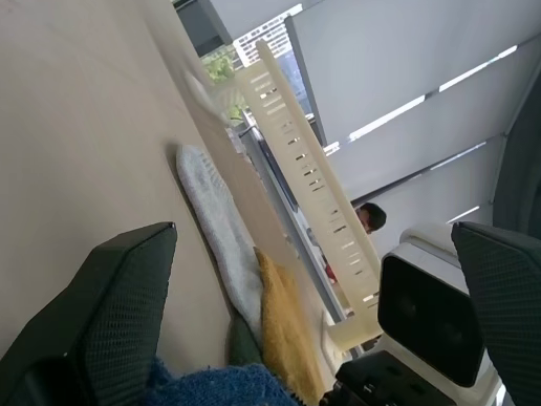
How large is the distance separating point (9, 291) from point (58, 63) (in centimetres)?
12.5

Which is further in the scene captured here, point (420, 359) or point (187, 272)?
point (187, 272)

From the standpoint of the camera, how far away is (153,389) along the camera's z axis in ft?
0.262

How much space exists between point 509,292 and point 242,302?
180mm

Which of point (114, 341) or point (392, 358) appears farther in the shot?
point (392, 358)

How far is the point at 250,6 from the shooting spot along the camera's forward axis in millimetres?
1235

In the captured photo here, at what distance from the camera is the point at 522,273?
0.244ft

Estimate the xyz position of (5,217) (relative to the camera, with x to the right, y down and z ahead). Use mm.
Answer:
(-73, 4, 113)

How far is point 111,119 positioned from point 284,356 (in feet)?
0.518

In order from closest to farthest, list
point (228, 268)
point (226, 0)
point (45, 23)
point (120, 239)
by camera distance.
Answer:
1. point (120, 239)
2. point (45, 23)
3. point (228, 268)
4. point (226, 0)

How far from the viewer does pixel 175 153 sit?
0.959 ft

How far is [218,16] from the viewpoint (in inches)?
47.50

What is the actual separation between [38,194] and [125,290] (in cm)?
7.7

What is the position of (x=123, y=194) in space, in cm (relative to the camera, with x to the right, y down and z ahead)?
(-6.6, -0.4, 18.5)

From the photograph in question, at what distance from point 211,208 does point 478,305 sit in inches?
7.98

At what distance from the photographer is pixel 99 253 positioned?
78 millimetres

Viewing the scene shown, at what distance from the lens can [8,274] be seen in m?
0.105

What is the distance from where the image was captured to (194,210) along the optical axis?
261 mm

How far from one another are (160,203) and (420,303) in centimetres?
13.9

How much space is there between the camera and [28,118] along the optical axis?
0.482 ft

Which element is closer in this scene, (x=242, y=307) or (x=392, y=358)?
(x=392, y=358)

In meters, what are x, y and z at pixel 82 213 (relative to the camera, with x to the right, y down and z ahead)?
(-0.067, 0.004, 0.148)

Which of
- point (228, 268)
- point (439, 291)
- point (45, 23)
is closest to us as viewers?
point (439, 291)
